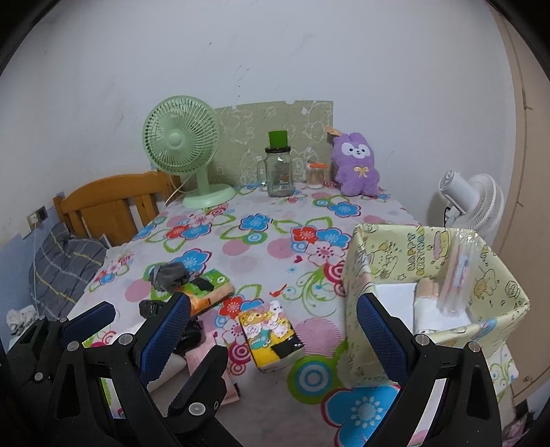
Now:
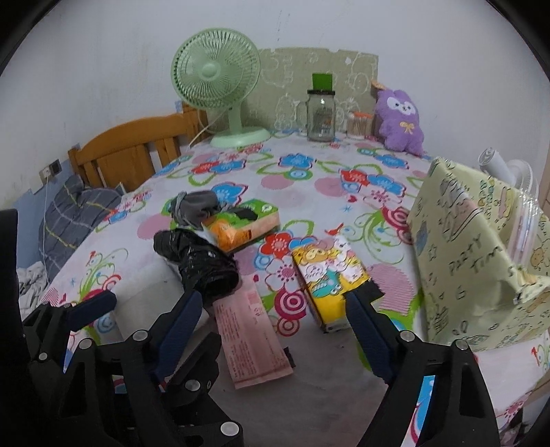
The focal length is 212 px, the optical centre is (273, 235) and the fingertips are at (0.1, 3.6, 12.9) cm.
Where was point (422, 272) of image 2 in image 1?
[347, 323]
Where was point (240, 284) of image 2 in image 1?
[204, 339]
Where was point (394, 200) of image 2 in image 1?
[337, 254]
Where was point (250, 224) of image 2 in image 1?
[209, 294]
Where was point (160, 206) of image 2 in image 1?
[141, 271]
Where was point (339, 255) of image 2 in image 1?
[273, 317]
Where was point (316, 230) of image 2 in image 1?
[262, 293]
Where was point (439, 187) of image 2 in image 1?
[354, 256]
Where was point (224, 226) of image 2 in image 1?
[190, 295]
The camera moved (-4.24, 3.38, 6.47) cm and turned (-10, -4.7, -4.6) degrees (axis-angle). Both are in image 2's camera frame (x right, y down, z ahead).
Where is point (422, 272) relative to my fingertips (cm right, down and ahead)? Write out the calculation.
Same point in image 1: (347, 323)
Lens distortion: too large to triangulate
Depth: about 15.6 cm
Right of the camera: about 13.6 cm
Down from the camera: about 3.3 cm
Offset = (right, down, depth) - fingertips = (13.6, 3.3, 15.6) - (0.1, 3.6, 12.9) = (13.5, -0.3, 2.7) cm
Between the fingers? no
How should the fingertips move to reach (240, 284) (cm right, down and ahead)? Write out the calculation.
Same point in image 1: (204, 339)
Lens distortion: too large to triangulate
Depth: about 17.5 cm
Right of the camera = (x - centre x) * depth / focal length = (240 - 273) * 17.5 / 212 = -2.7 cm
Down from the camera = (y - centre y) * depth / focal length = (284 - 235) * 17.5 / 212 = 4.0 cm
Offset = (right, down, depth) - fingertips = (-2.7, 4.0, 17.5) - (0.1, 3.6, 12.9) = (-2.8, 0.4, 4.6) cm
Between the fingers? no
